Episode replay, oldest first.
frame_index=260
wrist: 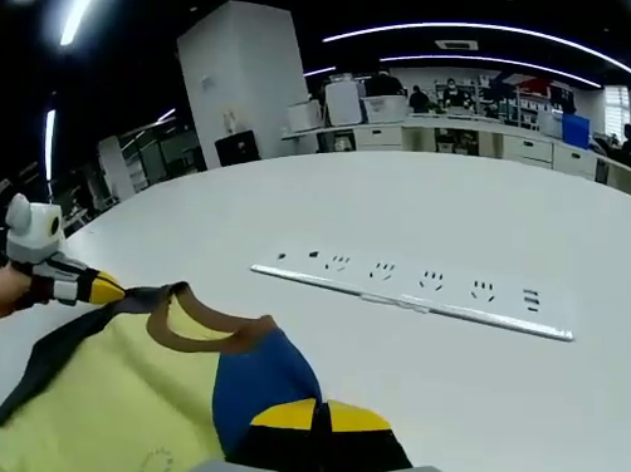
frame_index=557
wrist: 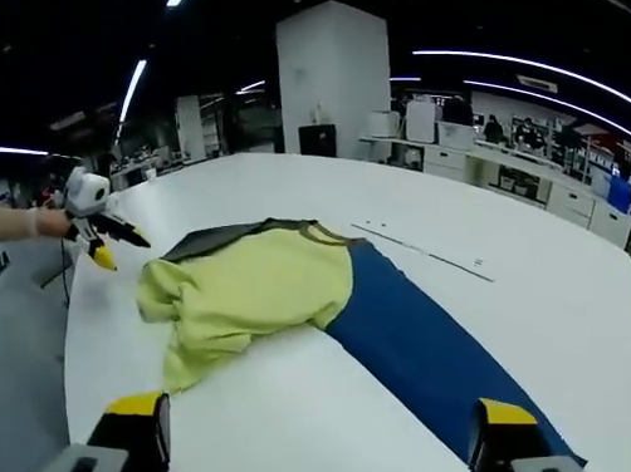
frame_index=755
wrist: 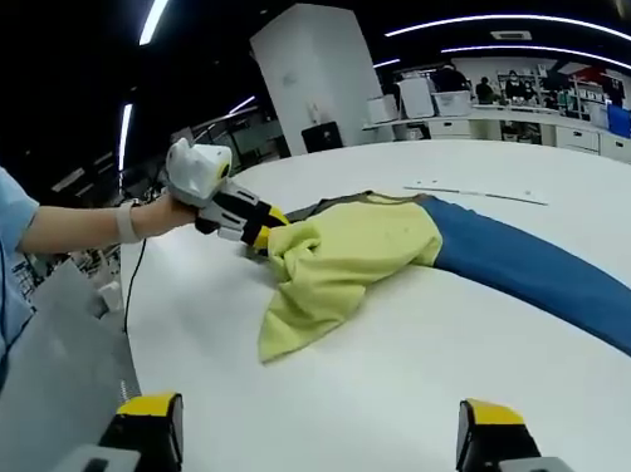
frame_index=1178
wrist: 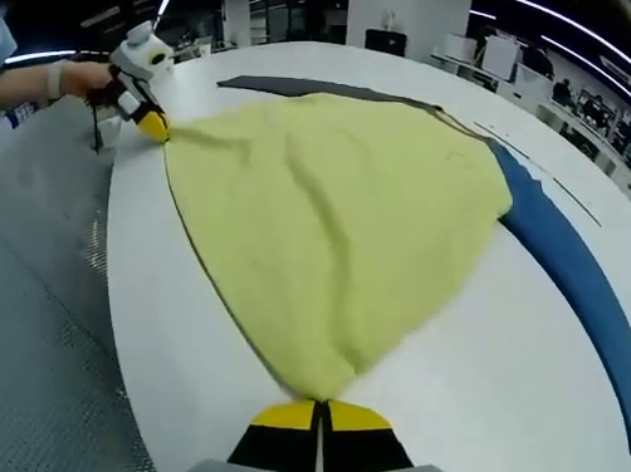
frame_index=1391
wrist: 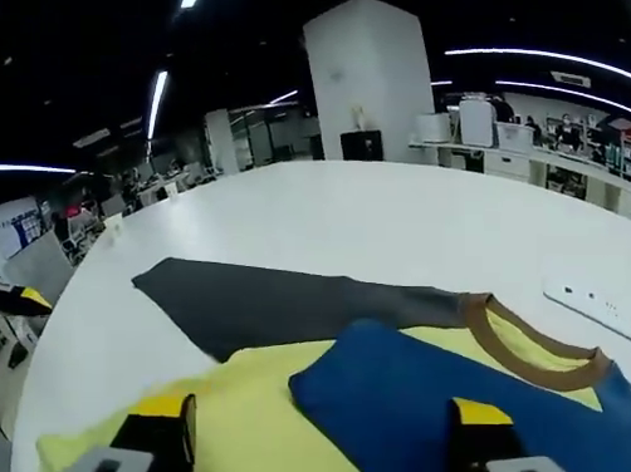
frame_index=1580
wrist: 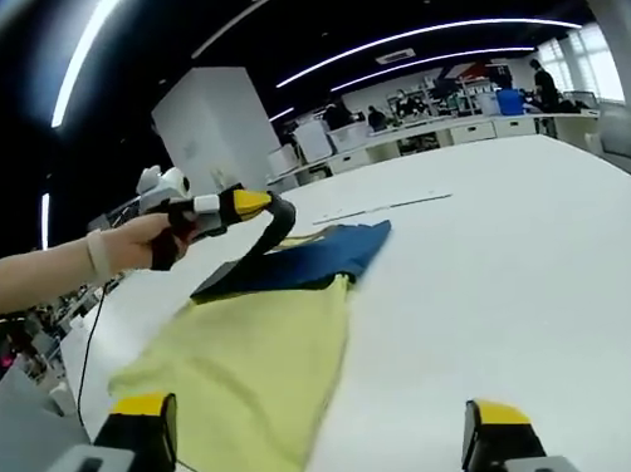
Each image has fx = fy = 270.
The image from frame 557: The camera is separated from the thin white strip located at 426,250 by 16 in.
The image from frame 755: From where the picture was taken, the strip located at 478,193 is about 16 in away.
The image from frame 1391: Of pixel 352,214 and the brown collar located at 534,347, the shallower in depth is the brown collar located at 534,347.
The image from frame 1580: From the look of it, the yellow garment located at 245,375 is 8 in from the camera.
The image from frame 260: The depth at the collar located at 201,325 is 7 in.
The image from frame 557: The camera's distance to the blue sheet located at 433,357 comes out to 9 in.
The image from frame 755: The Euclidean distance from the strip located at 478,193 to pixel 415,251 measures 10 in.
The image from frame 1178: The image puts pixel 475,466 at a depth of 3 in.
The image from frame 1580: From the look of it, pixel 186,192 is 13 in from the camera.
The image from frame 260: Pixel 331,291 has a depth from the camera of 8 in.
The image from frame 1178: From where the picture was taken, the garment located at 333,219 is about 7 in away.
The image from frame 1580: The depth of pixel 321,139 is 96 in.
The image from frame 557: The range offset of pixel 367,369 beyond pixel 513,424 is 6 in.
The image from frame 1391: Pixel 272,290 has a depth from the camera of 11 in.
